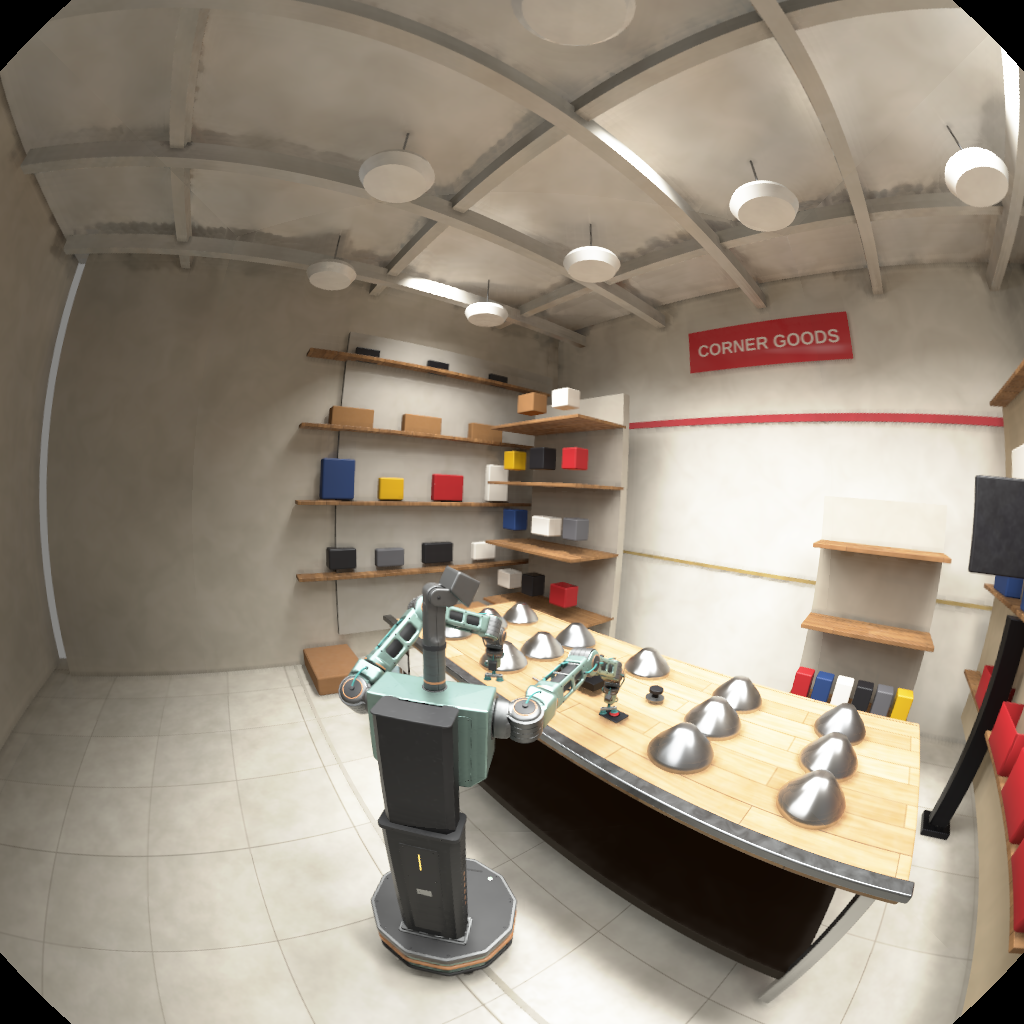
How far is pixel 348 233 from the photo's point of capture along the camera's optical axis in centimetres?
273.5

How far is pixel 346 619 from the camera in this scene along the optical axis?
3.727m

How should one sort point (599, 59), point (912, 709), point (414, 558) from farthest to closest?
1. point (414, 558)
2. point (912, 709)
3. point (599, 59)

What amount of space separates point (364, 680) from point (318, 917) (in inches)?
51.36

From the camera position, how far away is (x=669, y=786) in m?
1.056

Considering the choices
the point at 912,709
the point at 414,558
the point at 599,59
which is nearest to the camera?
the point at 599,59

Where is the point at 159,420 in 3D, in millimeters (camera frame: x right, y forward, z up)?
(-3044, 2524, 790)

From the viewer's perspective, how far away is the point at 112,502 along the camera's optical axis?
7.516ft

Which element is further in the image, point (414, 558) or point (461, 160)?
point (414, 558)

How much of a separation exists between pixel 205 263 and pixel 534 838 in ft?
16.715

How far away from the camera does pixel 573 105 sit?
4.392ft

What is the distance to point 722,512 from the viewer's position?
3.547m

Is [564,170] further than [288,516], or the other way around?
[288,516]

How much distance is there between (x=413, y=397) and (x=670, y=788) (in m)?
3.934

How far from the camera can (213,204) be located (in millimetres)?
1897

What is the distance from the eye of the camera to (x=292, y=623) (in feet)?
11.265

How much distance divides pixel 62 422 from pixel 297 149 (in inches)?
116.03

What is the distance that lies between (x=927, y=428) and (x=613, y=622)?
347.2 cm

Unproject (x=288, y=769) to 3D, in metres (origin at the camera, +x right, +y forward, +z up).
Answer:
(-1.424, 1.958, -1.641)

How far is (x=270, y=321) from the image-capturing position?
3051mm

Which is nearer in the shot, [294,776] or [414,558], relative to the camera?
[294,776]

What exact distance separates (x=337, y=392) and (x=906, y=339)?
5173 mm

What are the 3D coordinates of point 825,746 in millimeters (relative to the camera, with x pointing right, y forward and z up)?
(1117, 973, -835)
